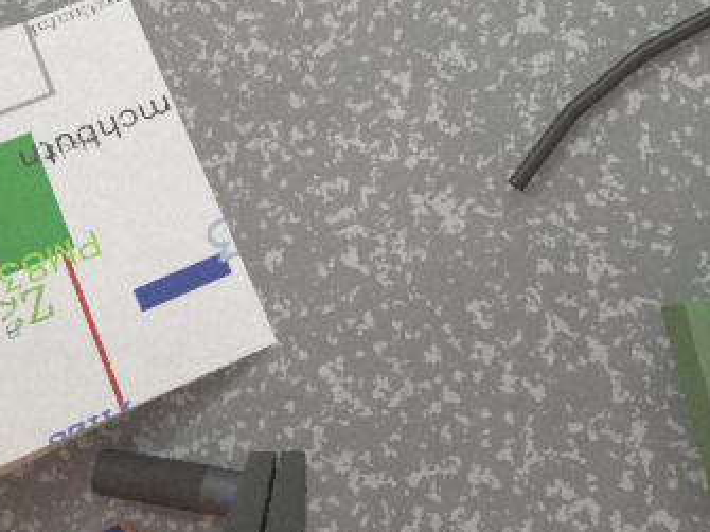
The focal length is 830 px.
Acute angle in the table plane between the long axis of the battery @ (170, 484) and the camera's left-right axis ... 7 deg
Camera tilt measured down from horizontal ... 79 deg
